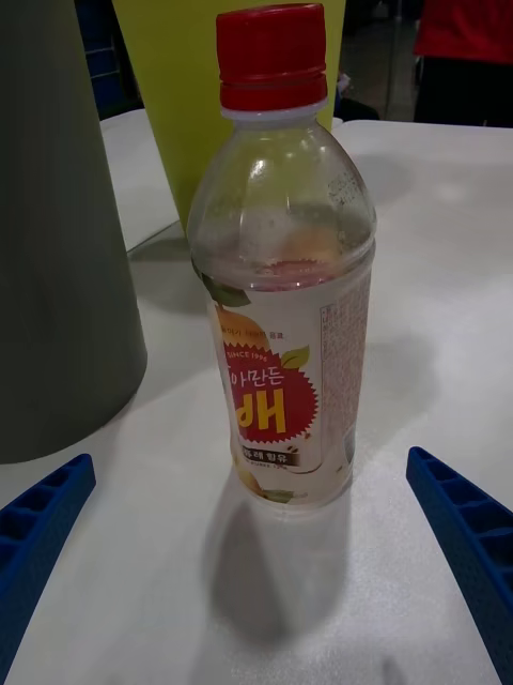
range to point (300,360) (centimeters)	15.2
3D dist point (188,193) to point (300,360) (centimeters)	30.5
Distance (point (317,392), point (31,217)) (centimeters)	14.8
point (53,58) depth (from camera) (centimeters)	17.5
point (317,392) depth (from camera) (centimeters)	16.2
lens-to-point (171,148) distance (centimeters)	38.0
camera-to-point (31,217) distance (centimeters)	18.8
